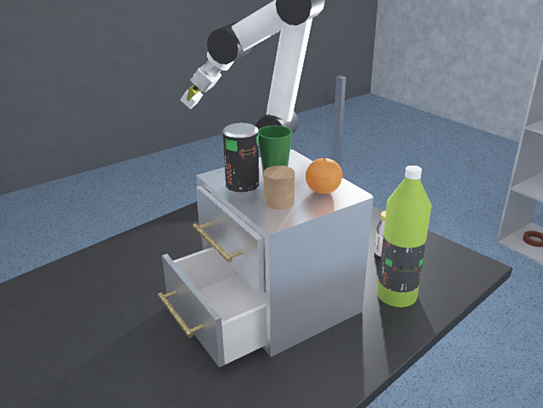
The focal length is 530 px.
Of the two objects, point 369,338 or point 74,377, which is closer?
point 74,377

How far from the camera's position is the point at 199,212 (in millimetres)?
1106

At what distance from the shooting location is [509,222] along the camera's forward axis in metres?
2.679

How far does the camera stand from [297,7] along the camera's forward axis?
1.328m

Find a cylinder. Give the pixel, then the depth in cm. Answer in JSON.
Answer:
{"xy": [279, 187], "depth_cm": 94.8}

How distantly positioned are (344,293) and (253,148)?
0.351m

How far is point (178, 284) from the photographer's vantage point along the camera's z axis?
106.2 cm

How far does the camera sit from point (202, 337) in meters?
1.027

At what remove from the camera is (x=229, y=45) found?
1.459 m

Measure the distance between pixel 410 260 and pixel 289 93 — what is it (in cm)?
61.4

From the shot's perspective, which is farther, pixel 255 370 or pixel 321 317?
pixel 321 317

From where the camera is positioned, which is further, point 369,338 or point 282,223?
point 369,338

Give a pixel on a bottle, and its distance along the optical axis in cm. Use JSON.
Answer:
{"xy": [404, 240], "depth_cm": 107.4}

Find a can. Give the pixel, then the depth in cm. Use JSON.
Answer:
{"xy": [241, 157], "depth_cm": 98.3}

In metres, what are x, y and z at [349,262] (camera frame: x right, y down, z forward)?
(0.153, 0.114, 1.047)

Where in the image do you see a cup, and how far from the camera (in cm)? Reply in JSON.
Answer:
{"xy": [274, 146], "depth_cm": 100.0}

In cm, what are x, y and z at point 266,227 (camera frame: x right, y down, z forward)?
(-0.8, 4.0, 91.7)

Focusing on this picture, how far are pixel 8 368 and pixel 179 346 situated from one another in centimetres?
32.2

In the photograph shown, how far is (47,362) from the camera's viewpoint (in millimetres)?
1026

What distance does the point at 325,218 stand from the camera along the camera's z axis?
3.139 ft

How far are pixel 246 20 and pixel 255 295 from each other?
742 millimetres
